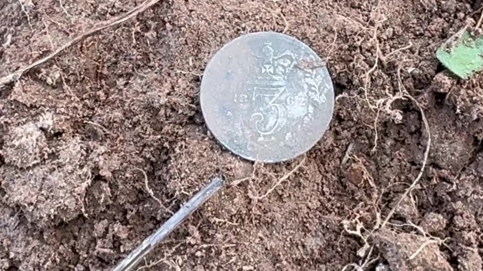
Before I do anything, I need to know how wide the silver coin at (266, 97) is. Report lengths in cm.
1.6 centimetres
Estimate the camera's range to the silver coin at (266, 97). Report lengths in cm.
12.3 centimetres
